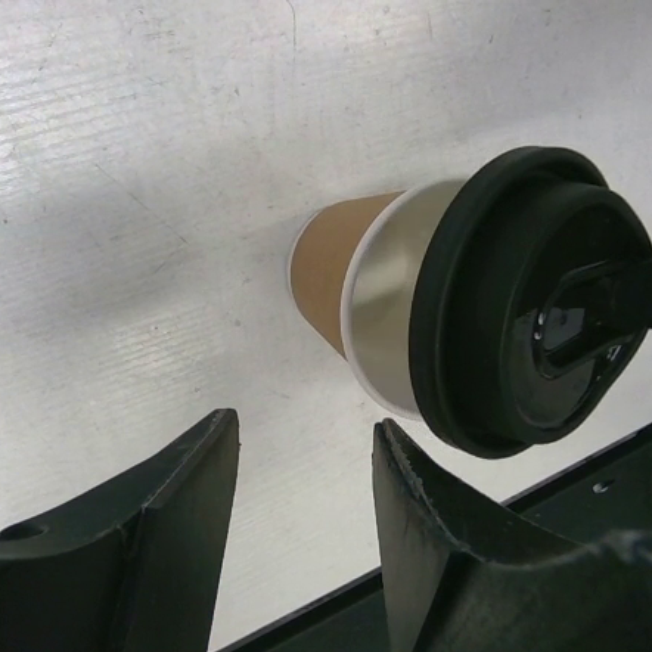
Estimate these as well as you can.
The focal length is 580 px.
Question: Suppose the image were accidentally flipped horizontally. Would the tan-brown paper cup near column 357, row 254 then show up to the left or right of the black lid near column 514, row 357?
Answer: right

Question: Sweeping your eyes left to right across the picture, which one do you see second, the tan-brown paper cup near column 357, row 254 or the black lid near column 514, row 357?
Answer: the black lid

